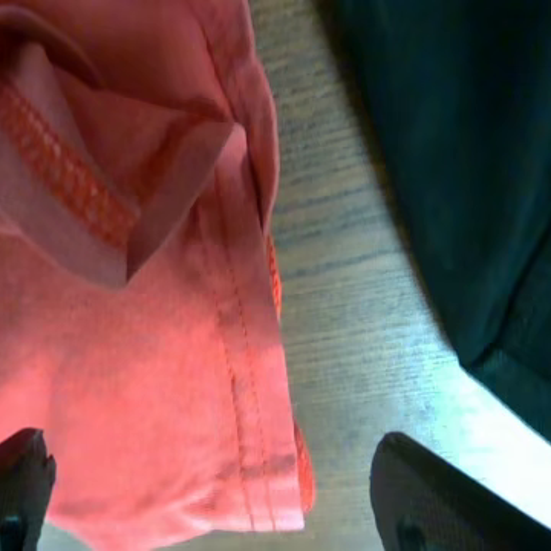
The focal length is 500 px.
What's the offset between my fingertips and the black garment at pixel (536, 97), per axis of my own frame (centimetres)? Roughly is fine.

Right 7 centimetres, then up 6 centimetres, then forward 4 centimetres

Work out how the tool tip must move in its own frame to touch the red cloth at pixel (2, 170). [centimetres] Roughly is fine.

Left 4 centimetres, then up 5 centimetres, then forward 3 centimetres

